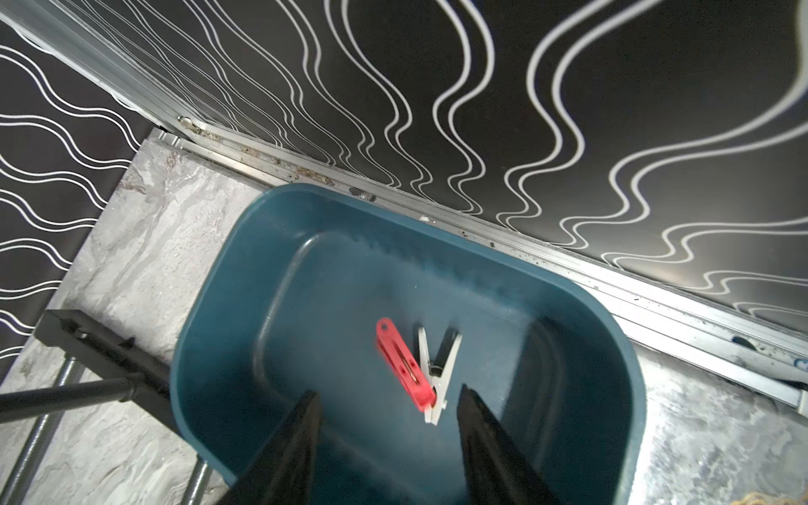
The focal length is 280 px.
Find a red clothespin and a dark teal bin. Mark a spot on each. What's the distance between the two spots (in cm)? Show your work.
Red clothespin: at (404, 365), depth ≈ 19.5 cm
Dark teal bin: at (244, 244), depth ≈ 20.7 cm
Difference across the image ≈ 14.0 cm
Depth difference = 20.7 − 19.5 = 1.2 cm
Straight-line distance = √(difference across the image² + depth difference²) = √(14.0² + 1.2²) = 14.1 cm
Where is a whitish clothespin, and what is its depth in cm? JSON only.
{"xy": [447, 371], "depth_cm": 19.6}
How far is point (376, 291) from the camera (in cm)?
22.2
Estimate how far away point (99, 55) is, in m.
0.301
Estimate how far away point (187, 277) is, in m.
0.285
